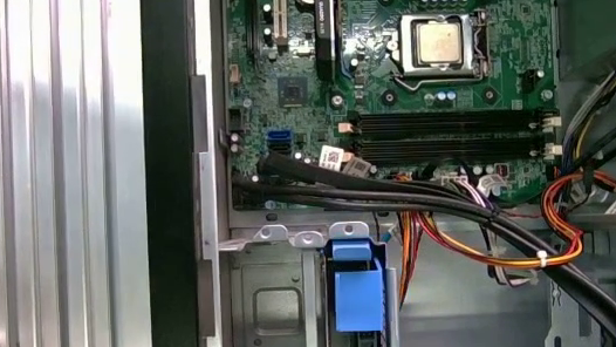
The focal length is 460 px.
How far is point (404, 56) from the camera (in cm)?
33.8
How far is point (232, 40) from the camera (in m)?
0.340
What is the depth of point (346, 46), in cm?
34.2
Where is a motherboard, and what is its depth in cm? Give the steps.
Location: (388, 56)
Edges: (227, 68), (555, 68)
Size in the image = 555 - 227 = 328 px
True size: about 24.4 cm
Distance from the camera = focal length * true size / size in the image = 460 * 24.4 / 328 = 34.2 cm
